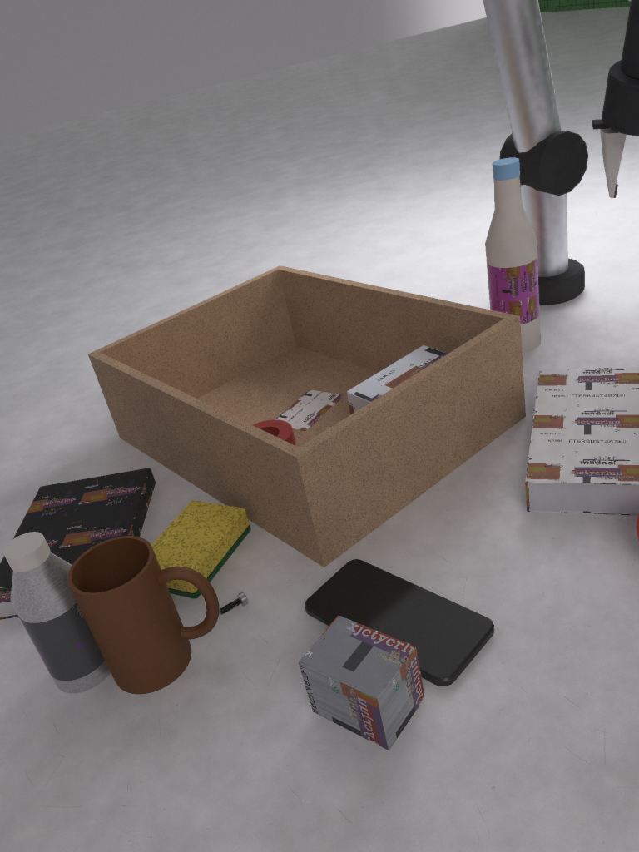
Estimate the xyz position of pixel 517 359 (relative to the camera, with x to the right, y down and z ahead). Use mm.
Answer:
(205, -69, 780)

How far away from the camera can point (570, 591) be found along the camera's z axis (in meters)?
0.595

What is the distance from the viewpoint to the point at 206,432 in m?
0.732

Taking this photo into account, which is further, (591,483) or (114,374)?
(114,374)

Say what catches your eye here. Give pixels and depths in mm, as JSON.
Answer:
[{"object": "sponge", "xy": [200, 542], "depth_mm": 694}, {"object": "box", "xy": [363, 681], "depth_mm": 491}]

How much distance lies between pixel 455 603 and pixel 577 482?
6.31 inches

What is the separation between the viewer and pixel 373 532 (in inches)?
27.67

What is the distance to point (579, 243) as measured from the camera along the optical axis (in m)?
1.232

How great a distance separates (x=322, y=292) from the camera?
980mm

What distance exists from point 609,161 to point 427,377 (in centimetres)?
36.4

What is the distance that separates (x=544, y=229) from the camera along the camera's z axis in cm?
101.5

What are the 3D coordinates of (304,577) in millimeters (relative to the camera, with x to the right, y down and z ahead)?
(-13, 135, 667)

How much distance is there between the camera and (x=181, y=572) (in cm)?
56.4

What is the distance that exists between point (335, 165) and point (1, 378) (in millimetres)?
1221

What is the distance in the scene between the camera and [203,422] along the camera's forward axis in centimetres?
72.7

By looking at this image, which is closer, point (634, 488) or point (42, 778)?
point (42, 778)

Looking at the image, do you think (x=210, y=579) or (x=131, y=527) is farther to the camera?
(x=131, y=527)

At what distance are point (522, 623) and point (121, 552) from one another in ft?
1.042
